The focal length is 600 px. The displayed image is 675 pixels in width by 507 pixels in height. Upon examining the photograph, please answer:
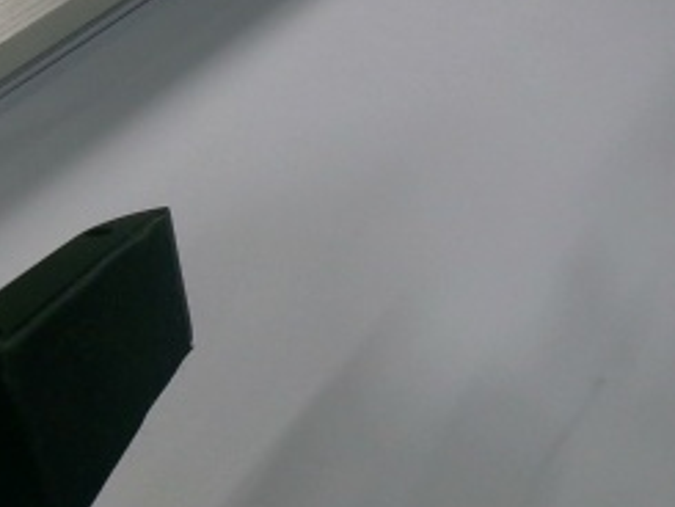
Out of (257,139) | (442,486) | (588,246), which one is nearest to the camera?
(442,486)

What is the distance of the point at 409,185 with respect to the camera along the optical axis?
0.163m

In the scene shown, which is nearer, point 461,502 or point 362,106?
point 461,502

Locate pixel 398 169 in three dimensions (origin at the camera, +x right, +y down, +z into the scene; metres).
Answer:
(0.017, -0.023, 0.166)

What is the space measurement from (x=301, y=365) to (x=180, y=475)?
0.034m

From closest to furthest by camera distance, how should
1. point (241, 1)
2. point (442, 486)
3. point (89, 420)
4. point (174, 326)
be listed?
point (89, 420)
point (174, 326)
point (442, 486)
point (241, 1)

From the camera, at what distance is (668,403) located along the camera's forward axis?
12.1 centimetres

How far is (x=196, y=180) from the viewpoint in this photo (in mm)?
175

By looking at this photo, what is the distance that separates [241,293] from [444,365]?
5.4cm

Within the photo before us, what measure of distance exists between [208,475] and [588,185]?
117mm

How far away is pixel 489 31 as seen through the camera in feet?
0.622

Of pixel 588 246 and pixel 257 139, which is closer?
pixel 588 246

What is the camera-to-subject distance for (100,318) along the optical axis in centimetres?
7.9

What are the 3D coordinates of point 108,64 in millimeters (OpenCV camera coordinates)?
(-74, -62, 206)

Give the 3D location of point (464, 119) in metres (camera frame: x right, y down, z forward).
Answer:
(0.037, -0.039, 0.172)

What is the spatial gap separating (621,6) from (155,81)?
0.154 metres

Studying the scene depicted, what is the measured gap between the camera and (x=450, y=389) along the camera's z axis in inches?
5.19

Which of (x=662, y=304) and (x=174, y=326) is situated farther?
(x=662, y=304)

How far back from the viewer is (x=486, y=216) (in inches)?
6.05

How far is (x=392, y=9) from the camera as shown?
0.660 feet

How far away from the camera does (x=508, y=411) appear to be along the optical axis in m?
0.127

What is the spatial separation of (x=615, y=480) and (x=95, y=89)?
18.6 centimetres

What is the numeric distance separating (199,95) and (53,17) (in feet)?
0.176
